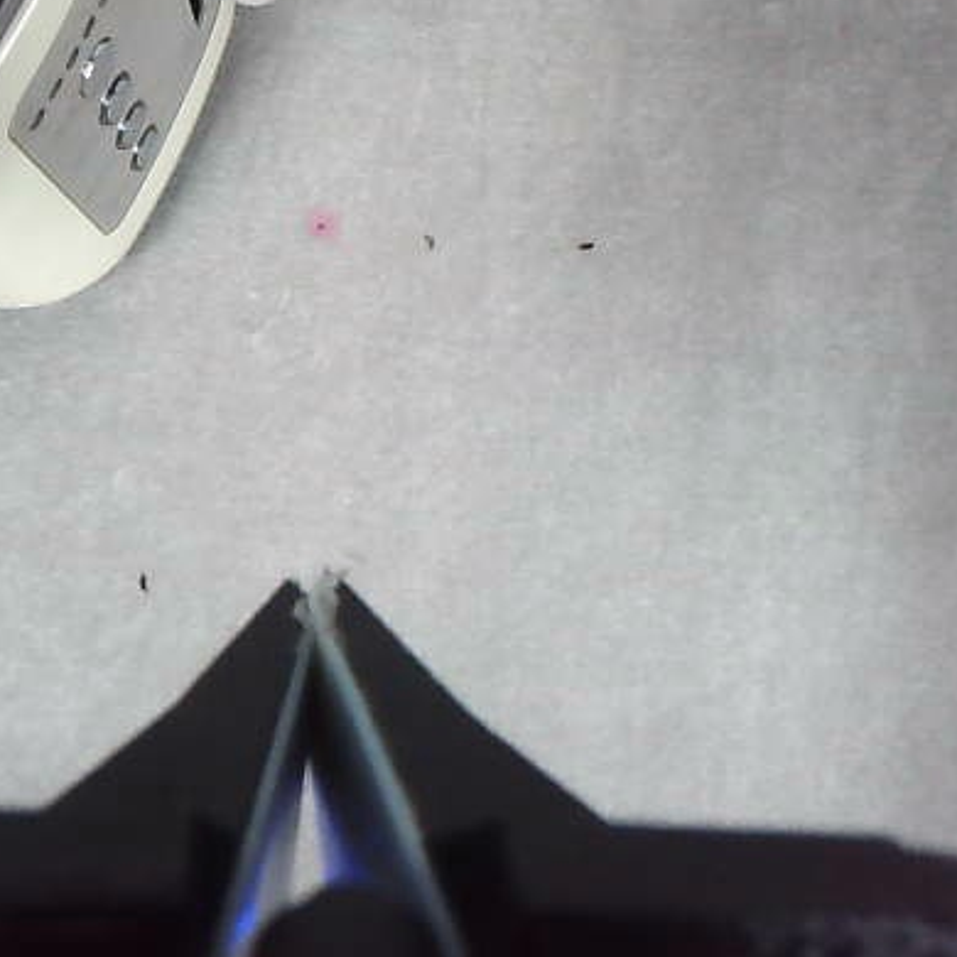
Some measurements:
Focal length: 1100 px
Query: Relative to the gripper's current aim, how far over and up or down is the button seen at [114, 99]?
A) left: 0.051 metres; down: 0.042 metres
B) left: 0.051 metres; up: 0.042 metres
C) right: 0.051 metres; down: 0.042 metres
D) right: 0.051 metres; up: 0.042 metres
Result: B) left: 0.051 metres; up: 0.042 metres
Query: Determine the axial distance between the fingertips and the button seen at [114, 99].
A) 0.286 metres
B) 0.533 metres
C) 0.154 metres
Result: C) 0.154 metres
